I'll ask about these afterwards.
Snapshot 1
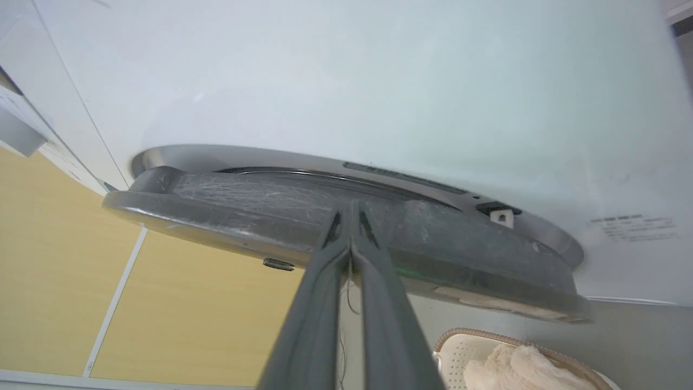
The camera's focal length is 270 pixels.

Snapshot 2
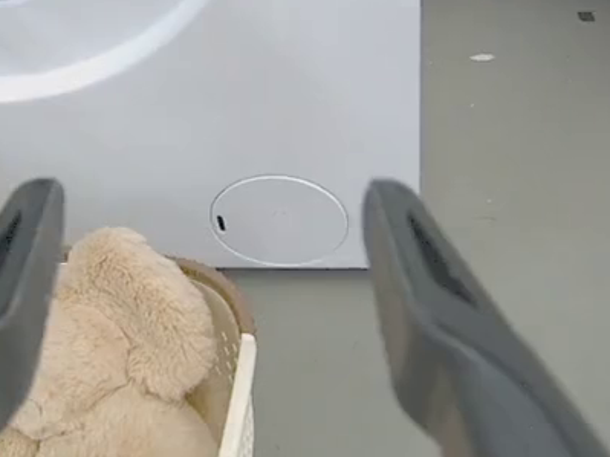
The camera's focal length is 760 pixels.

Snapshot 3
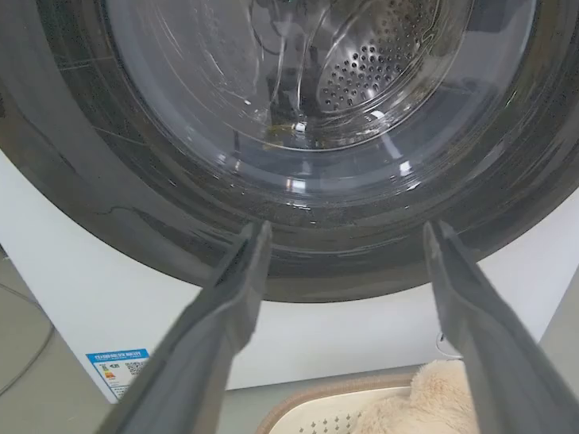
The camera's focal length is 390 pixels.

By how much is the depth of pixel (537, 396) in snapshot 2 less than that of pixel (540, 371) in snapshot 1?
11.0 inches
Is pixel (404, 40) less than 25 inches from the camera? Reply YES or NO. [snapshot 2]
YES
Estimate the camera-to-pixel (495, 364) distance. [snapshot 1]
17.2 inches
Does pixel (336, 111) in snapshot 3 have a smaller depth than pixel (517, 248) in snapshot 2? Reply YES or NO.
YES
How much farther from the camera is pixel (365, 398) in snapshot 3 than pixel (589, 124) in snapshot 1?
12.6 inches
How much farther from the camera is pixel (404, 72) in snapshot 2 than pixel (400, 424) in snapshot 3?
6.2 inches
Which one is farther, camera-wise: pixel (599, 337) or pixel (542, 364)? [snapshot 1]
Pixel (599, 337)
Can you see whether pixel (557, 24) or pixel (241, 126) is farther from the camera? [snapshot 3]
Pixel (241, 126)
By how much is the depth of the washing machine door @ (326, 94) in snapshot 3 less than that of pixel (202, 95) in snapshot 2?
7.1 inches
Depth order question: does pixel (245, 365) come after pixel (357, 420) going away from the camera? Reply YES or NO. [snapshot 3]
YES
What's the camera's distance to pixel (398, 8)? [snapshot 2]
18.7 inches
